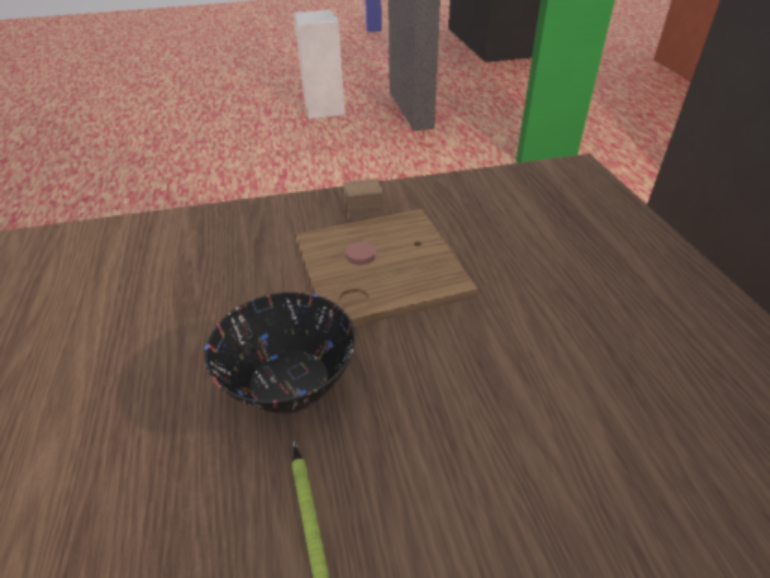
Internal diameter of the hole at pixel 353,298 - 3.1cm
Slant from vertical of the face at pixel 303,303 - 21 deg
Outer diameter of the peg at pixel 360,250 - 3.4cm
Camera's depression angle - 41 deg
